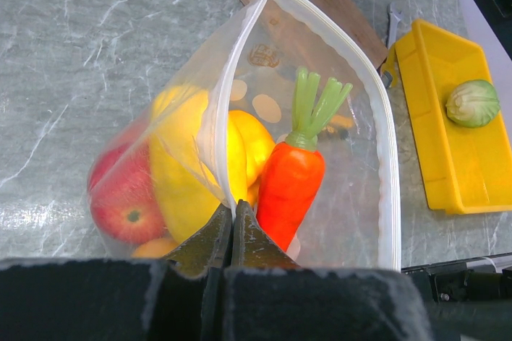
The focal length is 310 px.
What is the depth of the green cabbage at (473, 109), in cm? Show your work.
True size ≈ 9.4 cm
Endpoints: (465, 81), (478, 126)
Apparent size = √((478 − 465)² + (126 − 81)²) = 47 px
Distance = focal length × true size / apparent size = 310 × 9.4 / 47 = 62.0 cm
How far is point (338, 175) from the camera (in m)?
0.477
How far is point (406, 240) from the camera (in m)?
0.517
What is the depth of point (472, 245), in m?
0.608
